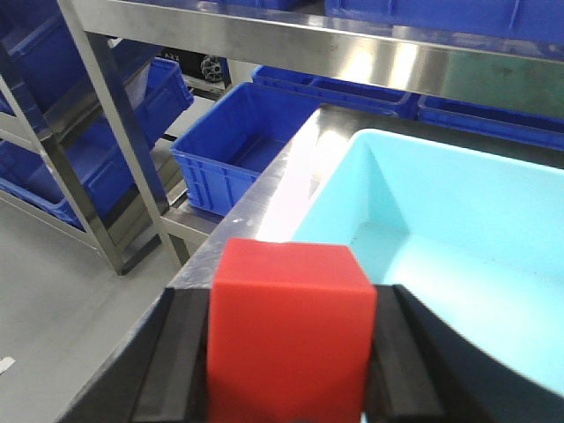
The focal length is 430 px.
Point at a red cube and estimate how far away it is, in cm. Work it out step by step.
Pixel: (288, 331)
Edge pixels: (208, 329), (372, 338)
Apparent span = sqrt((372 - 208)**2 + (338 - 329)**2) = 164 px
Real span ~ 3.4 cm
Distance from the camera = focal length * real span / apparent span = 430 * 3.4 / 164 = 8.9 cm
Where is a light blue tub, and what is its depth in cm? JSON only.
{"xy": [457, 220], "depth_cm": 36.3}
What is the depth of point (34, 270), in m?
1.436
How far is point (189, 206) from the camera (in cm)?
103.4
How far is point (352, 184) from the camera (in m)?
0.368
